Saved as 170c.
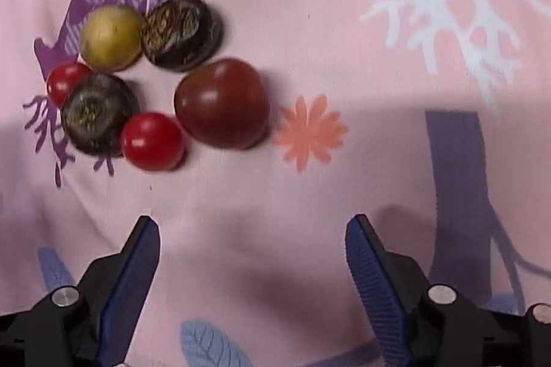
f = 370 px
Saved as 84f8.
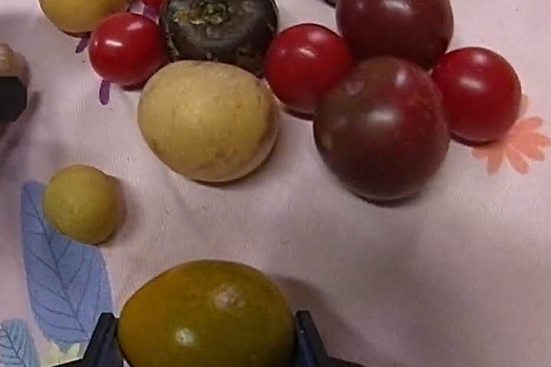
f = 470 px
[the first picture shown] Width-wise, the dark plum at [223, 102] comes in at 4.0 cm.
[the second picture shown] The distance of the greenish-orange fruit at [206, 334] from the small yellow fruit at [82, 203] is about 6.9 cm.
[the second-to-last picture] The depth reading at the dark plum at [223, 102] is 14.5 cm.
